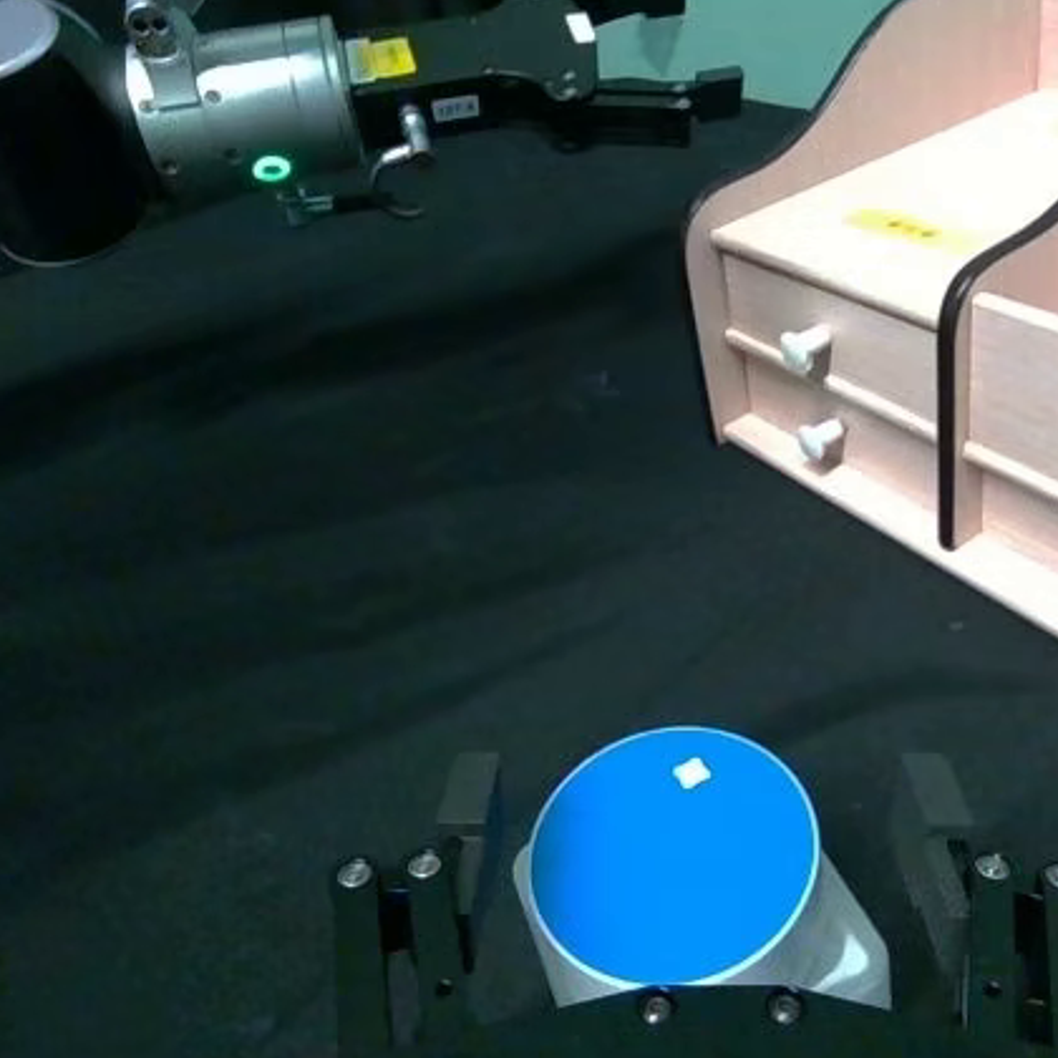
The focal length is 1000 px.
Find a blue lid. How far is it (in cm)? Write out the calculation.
Position in the image: (673, 850)
Edge pixels: (532, 856), (819, 856)
Span in the image = 819 - 532 = 287 px
Real span ≈ 5.2 cm
Distance from the camera = focal length · real span / span in the image = 1000 · 5.2 / 287 = 18.1 cm
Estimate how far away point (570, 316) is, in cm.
49.7
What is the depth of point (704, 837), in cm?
18.0
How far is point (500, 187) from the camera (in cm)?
67.9
